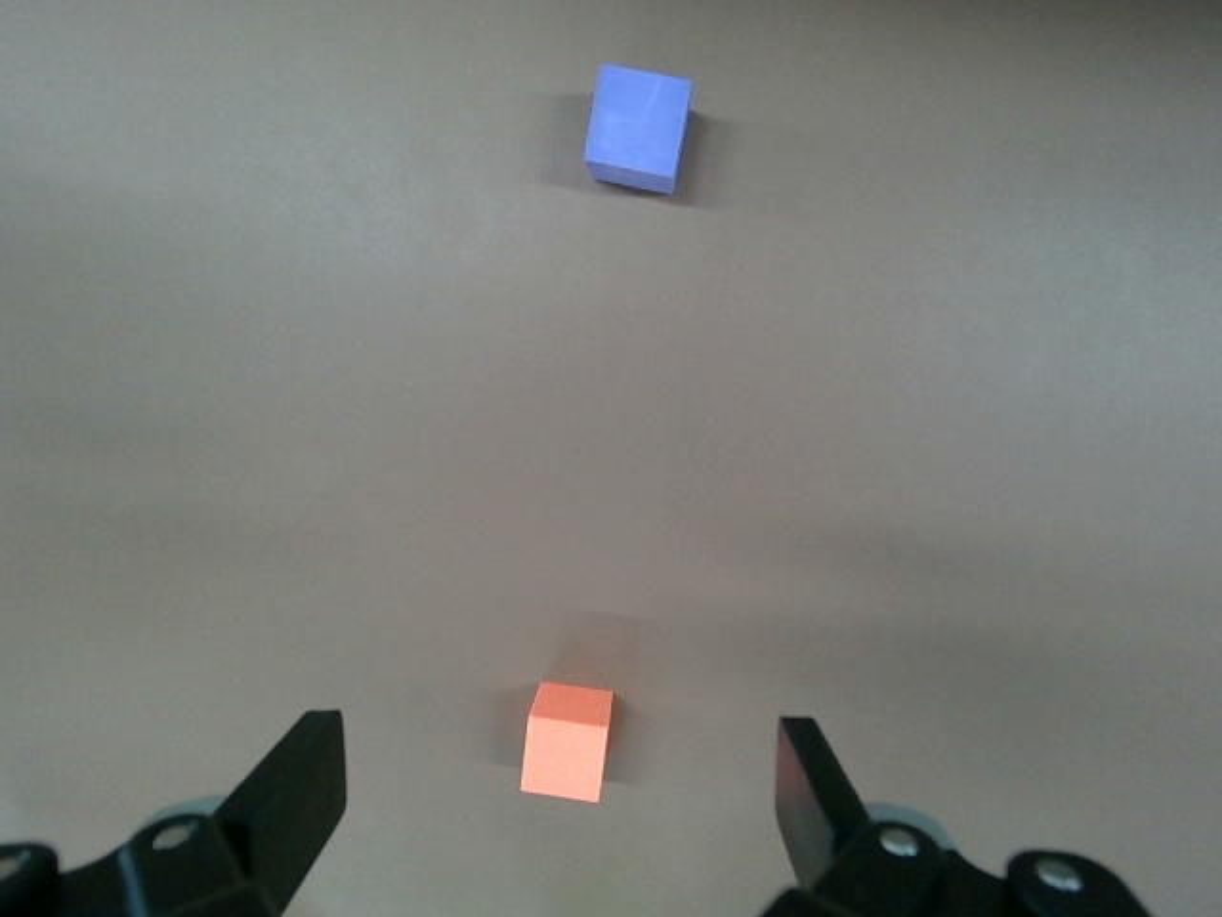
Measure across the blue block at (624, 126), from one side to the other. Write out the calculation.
Real span ≈ 5.9 cm
Edge pixels: (591, 121), (682, 136)
Apparent span = √((682 - 591)² + (136 - 121)²) = 92 px
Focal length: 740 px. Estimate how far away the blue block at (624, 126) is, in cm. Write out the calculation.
Distance = focal length × real span / apparent span = 740 × 5.9 / 92 = 47.5 cm
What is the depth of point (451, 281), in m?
0.552
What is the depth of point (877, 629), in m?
0.578
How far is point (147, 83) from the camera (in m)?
0.540
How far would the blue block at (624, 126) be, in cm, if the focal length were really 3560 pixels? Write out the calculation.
Distance = focal length × real span / apparent span = 3560 × 5.9 / 92 = 228.3 cm
